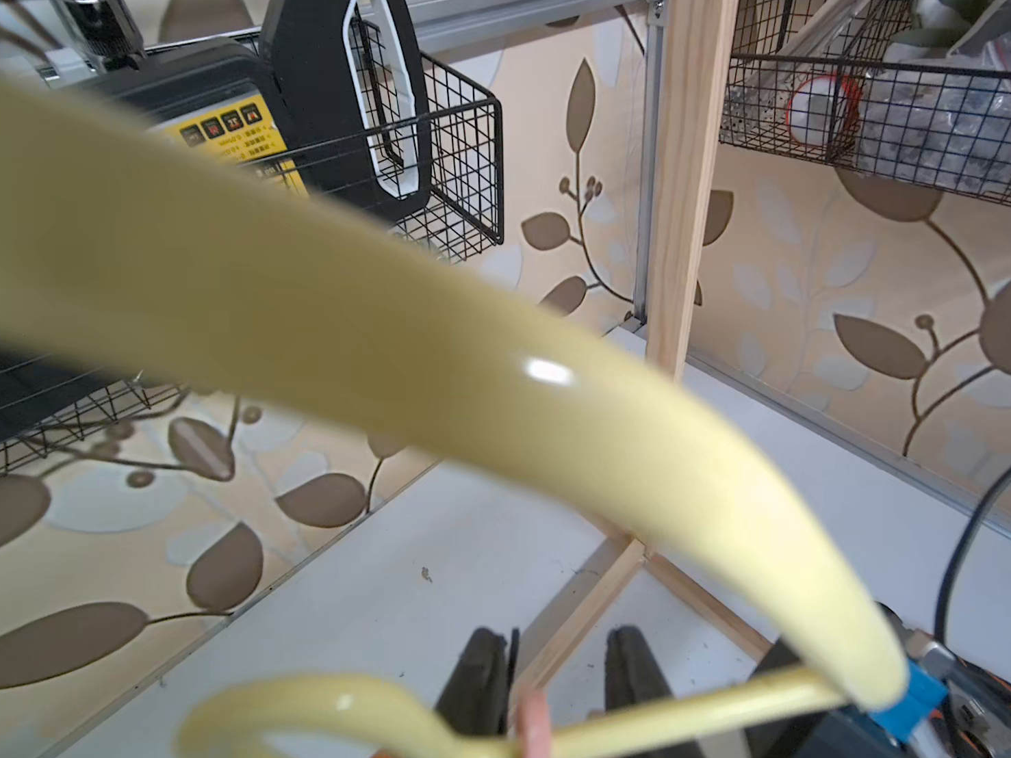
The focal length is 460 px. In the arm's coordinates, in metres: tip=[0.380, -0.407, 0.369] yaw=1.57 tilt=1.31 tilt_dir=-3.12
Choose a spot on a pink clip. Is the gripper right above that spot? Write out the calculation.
Pink clip: pixel (532, 727)
Where the gripper would land: (558, 650)
Error right in the image ≈ -0.002 m
Error up in the image ≈ -0.019 m
Image right, in the arm's axes = (cos(yaw), sin(yaw)) = (cos(1.57), sin(1.57)) = (0.001, 1.000)
Image up, in the arm's axes = (-sin(yaw), cos(yaw)) = (-1.000, 0.001)
Move = error right × image right + error up × image up = -0.002 × (0.001, 1.000) + (-0.019) × (-1.000, 0.001) = (0.019, -0.002) m
New position = tip + move = (0.380, -0.407) + (0.019, -0.002) = (0.399, -0.409) m
Length of the move = √(0.019² + (-0.002)²) = 0.019 m
Lined up (within 0.02 m)? 0.019 < 0.02, so yes
